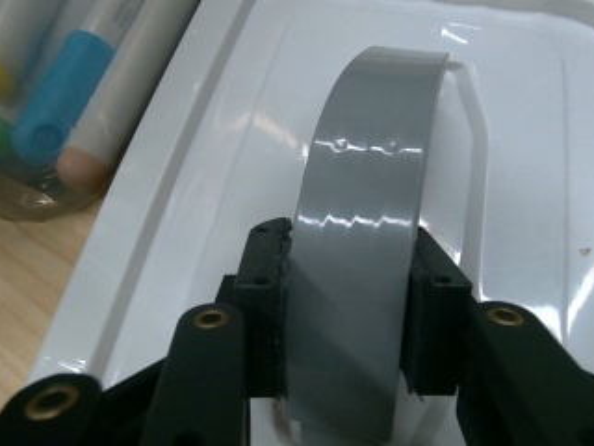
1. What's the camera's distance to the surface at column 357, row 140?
8.0 cm
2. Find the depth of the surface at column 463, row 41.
15.3 cm
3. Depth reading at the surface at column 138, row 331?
12.1 cm
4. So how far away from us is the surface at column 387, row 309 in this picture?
7.3 cm
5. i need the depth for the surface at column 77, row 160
12.8 cm
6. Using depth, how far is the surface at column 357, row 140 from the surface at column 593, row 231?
9.2 cm
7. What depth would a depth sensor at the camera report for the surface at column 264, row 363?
7.2 cm
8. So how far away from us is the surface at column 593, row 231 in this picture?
12.2 cm
